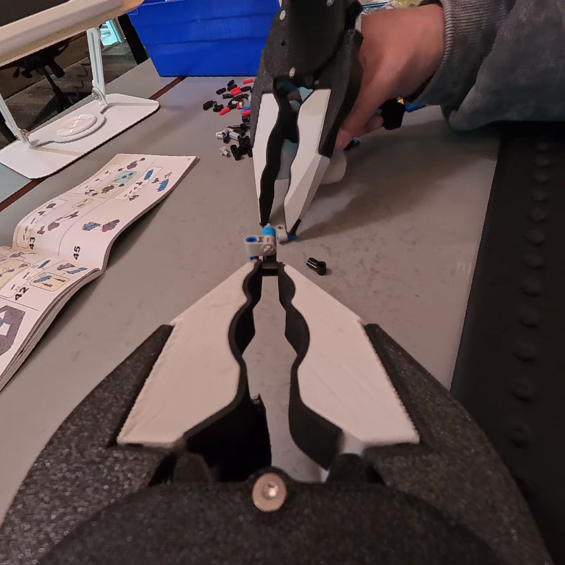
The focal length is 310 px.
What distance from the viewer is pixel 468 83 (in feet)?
0.86

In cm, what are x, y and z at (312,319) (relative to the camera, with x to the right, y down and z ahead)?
(0.9, 1.2, 9.8)

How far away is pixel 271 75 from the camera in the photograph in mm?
242

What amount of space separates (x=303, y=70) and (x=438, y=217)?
0.495 feet

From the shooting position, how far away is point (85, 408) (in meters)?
0.07

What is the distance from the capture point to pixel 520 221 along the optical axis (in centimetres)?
21.4

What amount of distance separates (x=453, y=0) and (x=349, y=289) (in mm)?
224

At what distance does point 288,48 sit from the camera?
0.23 meters

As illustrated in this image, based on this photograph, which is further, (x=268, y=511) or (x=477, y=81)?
(x=477, y=81)

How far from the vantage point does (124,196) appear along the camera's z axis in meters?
0.33

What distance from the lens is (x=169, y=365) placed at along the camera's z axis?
79mm

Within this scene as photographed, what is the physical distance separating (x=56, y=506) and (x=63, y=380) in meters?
0.20

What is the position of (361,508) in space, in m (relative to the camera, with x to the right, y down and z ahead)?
(0.013, 0.037, 0.048)

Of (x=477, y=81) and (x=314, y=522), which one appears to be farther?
(x=477, y=81)

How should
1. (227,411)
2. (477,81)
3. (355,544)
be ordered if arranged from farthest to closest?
(477,81), (227,411), (355,544)

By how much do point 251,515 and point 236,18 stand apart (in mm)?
578

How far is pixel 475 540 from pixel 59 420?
23.1 centimetres

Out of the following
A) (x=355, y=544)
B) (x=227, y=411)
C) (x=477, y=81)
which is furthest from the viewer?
(x=477, y=81)

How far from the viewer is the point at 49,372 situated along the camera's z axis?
0.21 m

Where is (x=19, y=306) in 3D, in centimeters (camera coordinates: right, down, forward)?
(-20.9, 2.0, 23.6)

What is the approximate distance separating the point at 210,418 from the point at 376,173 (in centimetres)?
29.3

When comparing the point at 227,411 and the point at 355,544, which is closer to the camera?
the point at 355,544

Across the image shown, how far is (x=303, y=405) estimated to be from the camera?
70 mm
